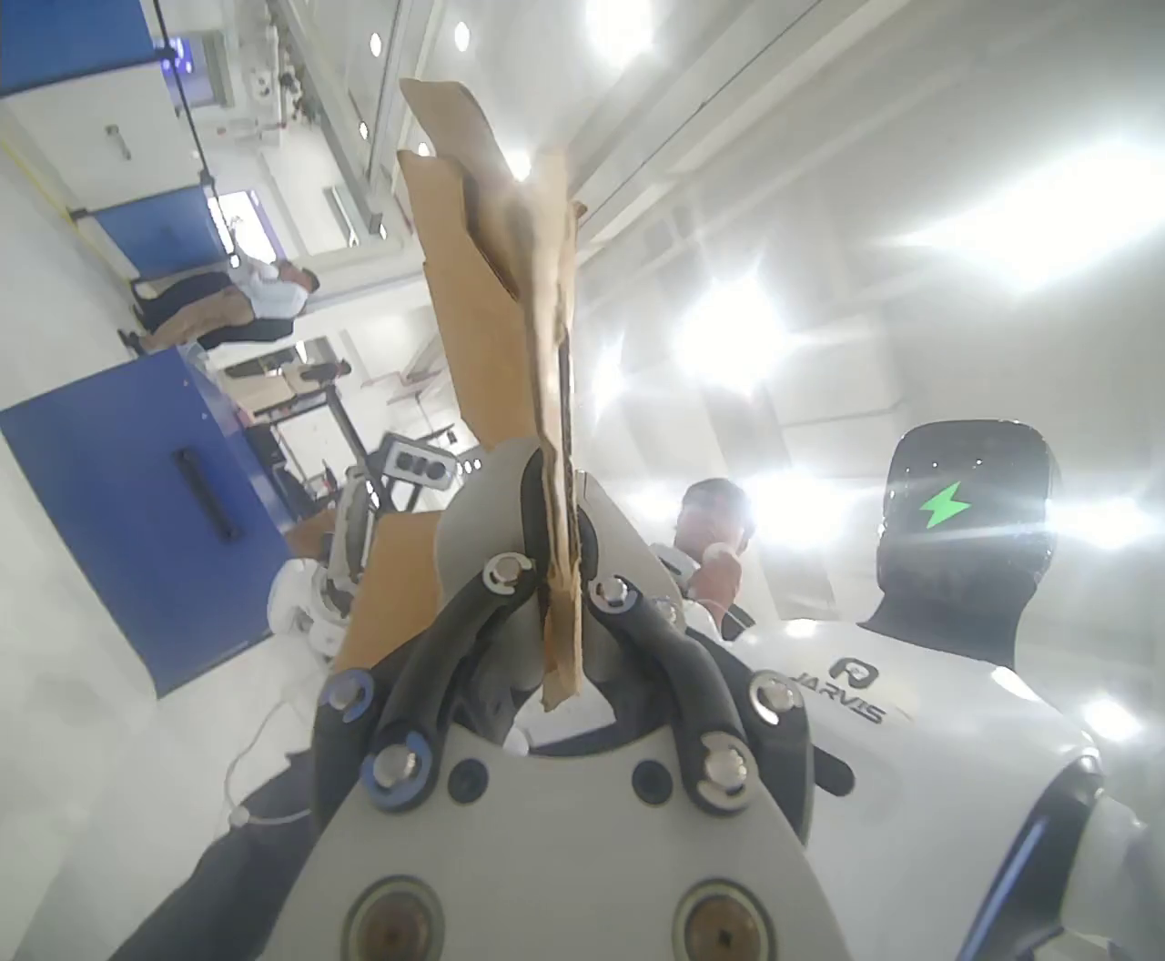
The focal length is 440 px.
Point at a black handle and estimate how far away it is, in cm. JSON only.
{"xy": [187, 461], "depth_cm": 54.9}
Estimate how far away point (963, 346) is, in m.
3.68
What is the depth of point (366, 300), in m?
5.44
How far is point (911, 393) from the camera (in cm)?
420.3
